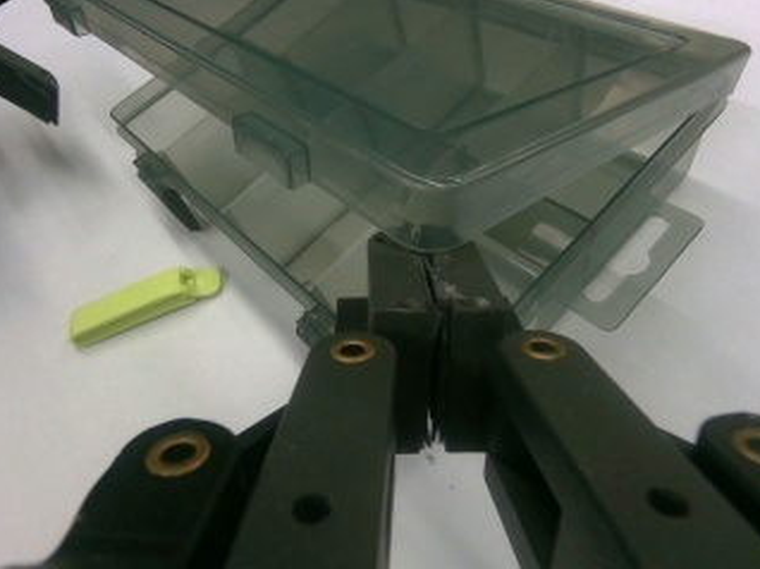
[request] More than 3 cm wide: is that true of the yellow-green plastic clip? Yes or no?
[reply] no
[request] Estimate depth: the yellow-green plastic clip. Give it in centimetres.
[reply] 20 cm
